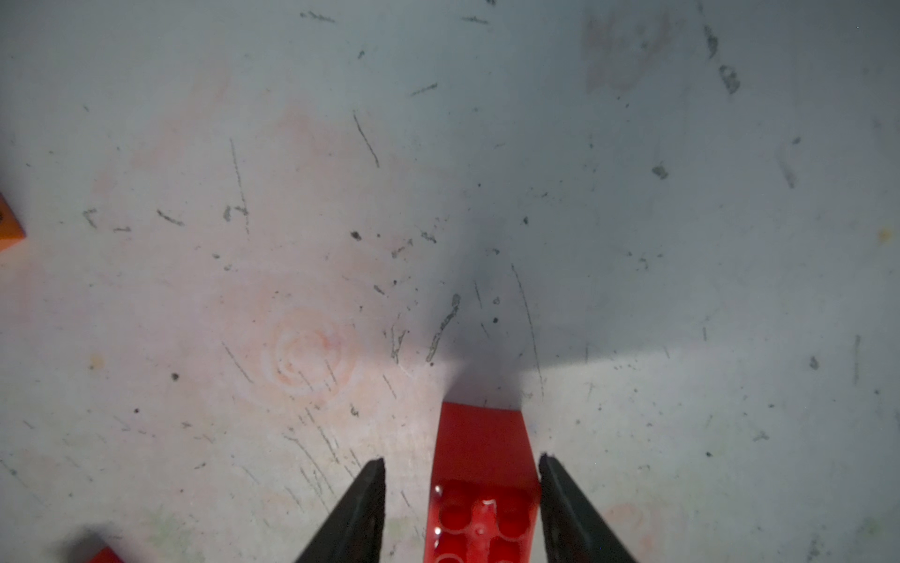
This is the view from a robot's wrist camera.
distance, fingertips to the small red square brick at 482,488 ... 0.6in
